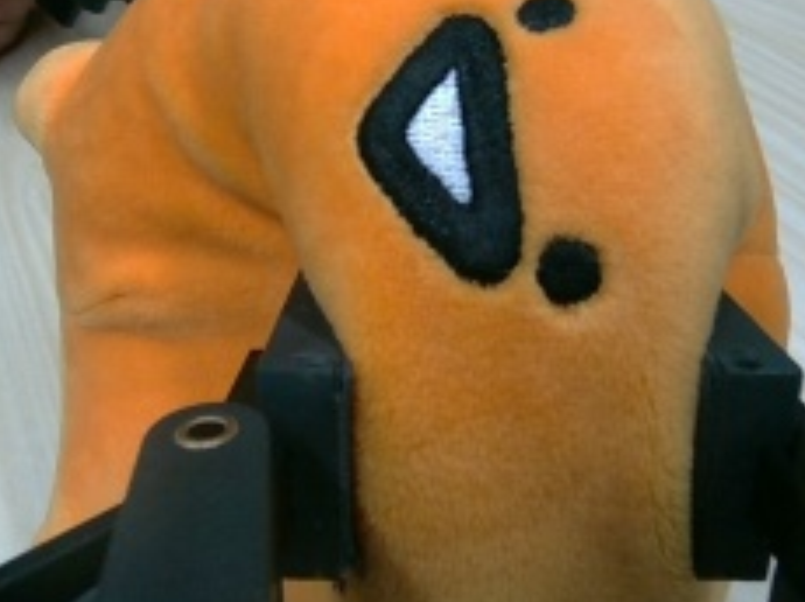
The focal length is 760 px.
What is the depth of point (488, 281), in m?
0.07
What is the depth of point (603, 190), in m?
0.07
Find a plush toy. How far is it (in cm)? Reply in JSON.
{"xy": [407, 103], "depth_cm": 7.9}
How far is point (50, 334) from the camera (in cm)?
23.3
